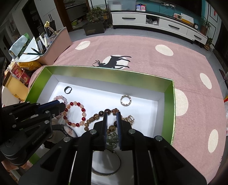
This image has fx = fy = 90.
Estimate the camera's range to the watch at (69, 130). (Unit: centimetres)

13.3cm

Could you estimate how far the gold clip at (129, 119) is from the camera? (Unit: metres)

0.142m

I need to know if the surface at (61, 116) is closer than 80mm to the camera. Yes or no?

no

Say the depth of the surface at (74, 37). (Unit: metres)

1.458m

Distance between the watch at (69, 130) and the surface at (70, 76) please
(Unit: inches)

4.5in

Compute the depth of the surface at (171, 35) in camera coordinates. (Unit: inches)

44.1in

